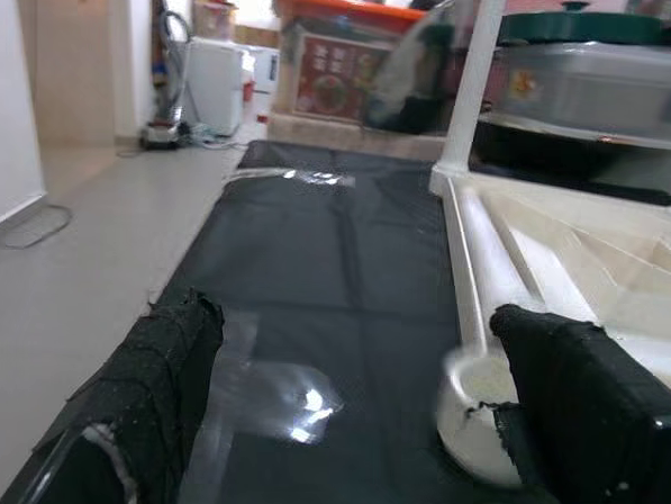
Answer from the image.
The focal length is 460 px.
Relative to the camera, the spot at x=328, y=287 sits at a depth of 14.6 inches.
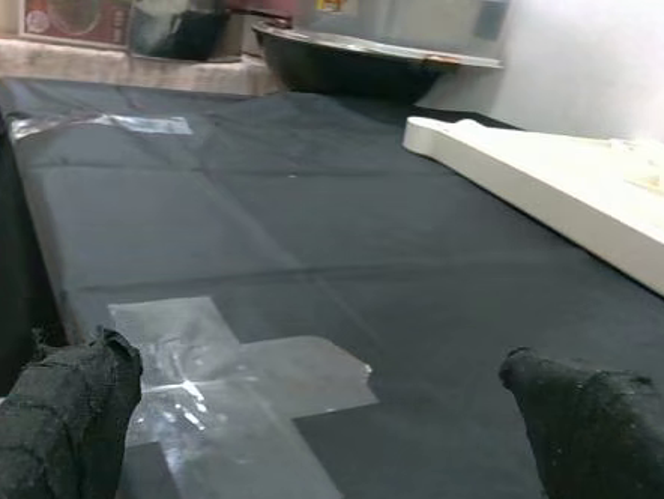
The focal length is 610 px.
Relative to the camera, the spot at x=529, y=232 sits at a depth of 22.5 inches.
